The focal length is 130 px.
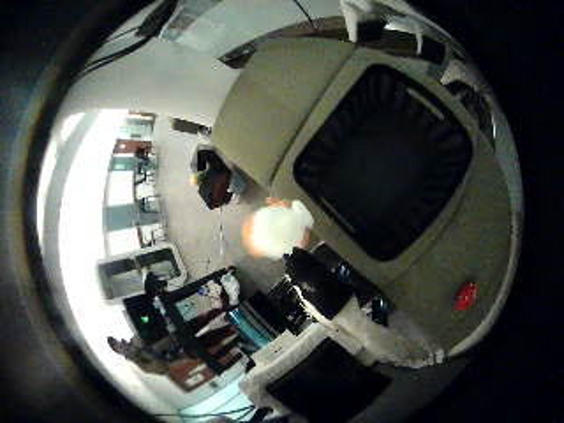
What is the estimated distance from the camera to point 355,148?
32.9 cm

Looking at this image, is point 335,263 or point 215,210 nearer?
point 335,263

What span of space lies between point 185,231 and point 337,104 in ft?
9.52

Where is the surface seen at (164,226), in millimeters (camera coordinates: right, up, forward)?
(-3715, -602, 3318)

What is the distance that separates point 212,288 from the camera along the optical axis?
3.583ft

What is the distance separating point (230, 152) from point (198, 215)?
162.8cm

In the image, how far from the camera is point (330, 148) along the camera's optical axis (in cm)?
34.7

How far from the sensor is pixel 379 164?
299 mm

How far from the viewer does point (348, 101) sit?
21.5cm

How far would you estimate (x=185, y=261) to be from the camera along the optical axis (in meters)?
2.51

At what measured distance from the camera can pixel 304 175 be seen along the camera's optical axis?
33.2cm

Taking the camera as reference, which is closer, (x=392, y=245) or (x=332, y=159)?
(x=392, y=245)

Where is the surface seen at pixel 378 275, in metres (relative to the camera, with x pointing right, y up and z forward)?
(0.316, -0.222, 0.335)

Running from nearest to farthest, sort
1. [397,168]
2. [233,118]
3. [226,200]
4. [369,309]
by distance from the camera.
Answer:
[397,168]
[369,309]
[233,118]
[226,200]

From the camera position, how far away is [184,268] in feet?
8.37

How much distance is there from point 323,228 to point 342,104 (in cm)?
35.0

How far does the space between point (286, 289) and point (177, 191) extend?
2882 mm

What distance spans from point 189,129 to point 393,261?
2300 mm

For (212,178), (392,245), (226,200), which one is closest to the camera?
(392,245)

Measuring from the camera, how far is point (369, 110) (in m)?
0.28

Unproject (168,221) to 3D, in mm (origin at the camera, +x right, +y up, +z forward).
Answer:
(-3192, -383, 3002)

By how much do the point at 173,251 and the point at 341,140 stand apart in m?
3.85
